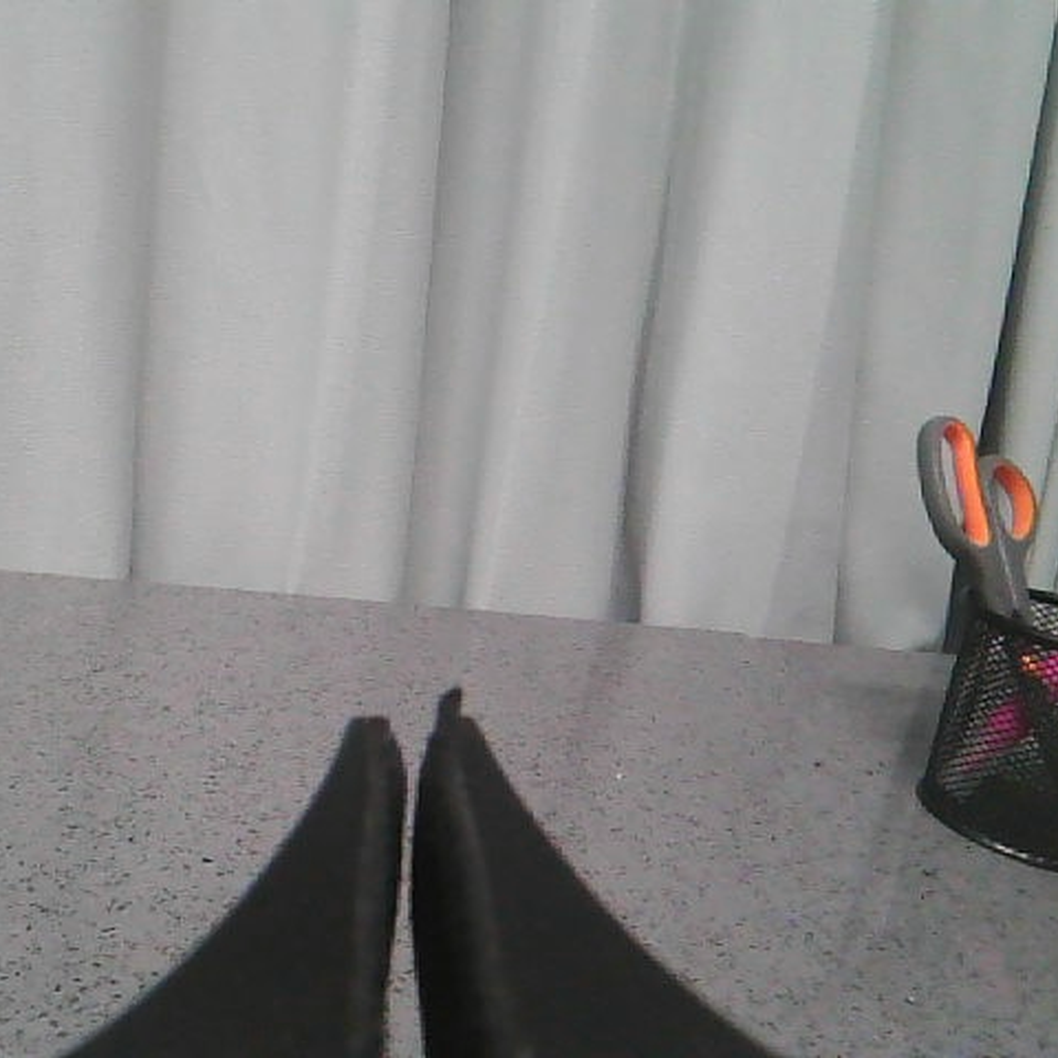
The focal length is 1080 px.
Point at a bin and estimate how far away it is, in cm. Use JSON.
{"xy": [1030, 735], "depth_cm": 44.7}
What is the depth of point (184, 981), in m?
0.07
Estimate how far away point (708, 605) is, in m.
0.69
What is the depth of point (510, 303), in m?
0.62
